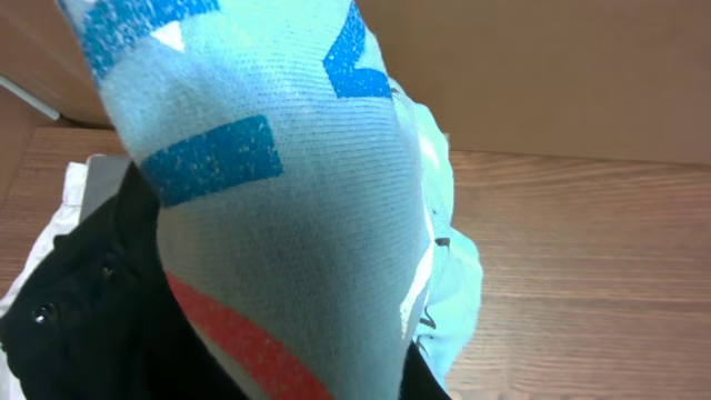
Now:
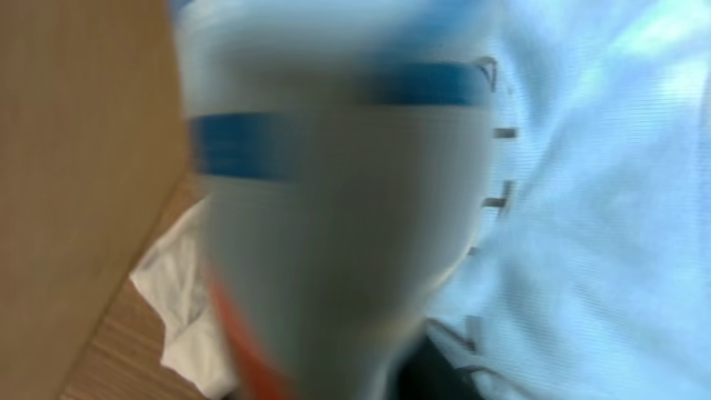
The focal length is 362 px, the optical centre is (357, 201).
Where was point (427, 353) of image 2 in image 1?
on the gripper
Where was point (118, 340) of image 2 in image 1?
out of view
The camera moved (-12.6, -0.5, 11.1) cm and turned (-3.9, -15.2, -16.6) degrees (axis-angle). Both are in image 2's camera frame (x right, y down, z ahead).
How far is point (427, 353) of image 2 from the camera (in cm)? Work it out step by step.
Match in image 1: it moves with the camera, so can't triangulate
Depth: about 7.0 cm
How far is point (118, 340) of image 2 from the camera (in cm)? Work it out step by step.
Match in image 1: out of view, so can't triangulate
Depth: about 27.7 cm
